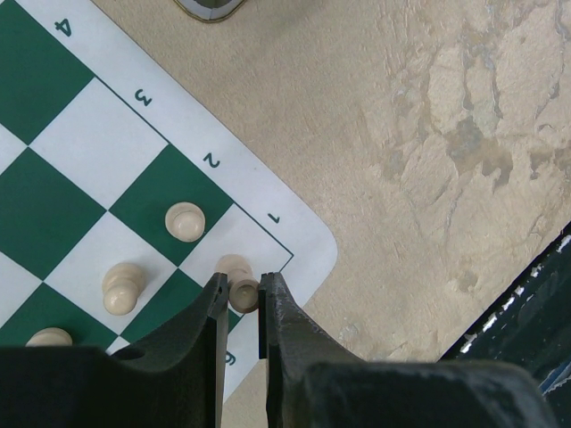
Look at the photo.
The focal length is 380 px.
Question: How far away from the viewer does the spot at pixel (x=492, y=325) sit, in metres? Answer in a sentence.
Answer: Relative to the camera, the spot at pixel (x=492, y=325) sits at a depth of 0.219 m.

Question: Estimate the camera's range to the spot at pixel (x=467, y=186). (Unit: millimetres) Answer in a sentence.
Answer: The camera sees the spot at pixel (x=467, y=186) at a depth of 209 mm.

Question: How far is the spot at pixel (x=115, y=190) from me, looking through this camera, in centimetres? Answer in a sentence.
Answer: Seen from the camera, the spot at pixel (x=115, y=190) lies at a depth of 15.1 cm.

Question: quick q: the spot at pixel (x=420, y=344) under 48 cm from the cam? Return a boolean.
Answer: True

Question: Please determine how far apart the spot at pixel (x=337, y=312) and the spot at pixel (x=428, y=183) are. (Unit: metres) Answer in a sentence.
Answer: The estimated distance from the spot at pixel (x=428, y=183) to the spot at pixel (x=337, y=312) is 0.081 m.

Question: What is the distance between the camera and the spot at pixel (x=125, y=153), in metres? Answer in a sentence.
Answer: From the lens, the spot at pixel (x=125, y=153) is about 0.152 m away.

